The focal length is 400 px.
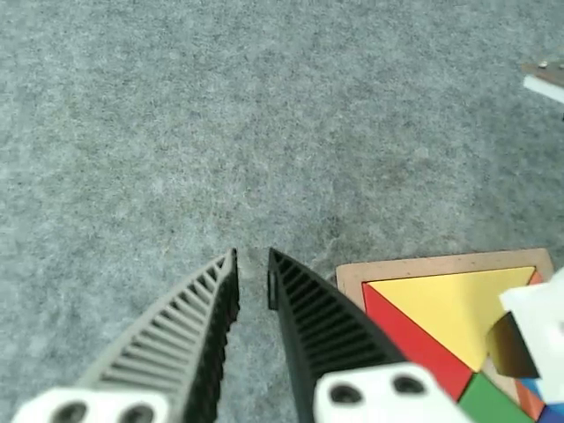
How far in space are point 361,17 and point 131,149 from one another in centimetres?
17.5

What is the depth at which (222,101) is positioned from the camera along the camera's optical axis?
0.236 m

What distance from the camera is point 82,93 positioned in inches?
8.88

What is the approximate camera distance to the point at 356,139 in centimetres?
24.0

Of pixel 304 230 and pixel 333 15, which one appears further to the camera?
pixel 333 15

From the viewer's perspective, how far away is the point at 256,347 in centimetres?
19.6

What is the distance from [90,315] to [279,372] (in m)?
0.095

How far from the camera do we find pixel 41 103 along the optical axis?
0.220 metres

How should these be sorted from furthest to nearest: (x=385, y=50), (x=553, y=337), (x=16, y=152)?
(x=385, y=50) → (x=16, y=152) → (x=553, y=337)

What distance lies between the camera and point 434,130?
0.818ft

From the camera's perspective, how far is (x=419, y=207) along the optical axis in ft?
0.760

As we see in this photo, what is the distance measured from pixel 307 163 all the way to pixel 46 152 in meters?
0.141

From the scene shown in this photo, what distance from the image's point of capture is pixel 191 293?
0.107m

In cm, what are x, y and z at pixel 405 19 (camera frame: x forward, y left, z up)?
(27.4, -8.6, 13.2)

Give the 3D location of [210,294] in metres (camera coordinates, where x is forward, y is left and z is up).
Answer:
(0.108, 0.019, -0.022)

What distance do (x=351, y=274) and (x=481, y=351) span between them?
75mm

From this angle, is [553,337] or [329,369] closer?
[329,369]

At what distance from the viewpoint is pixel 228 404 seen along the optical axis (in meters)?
0.187

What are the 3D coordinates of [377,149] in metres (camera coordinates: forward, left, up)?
(0.240, -0.058, 0.038)

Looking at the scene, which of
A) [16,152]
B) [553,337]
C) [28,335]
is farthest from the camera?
[16,152]

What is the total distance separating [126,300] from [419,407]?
159 millimetres

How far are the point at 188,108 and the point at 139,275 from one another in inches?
3.88

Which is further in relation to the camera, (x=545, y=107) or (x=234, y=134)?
(x=545, y=107)
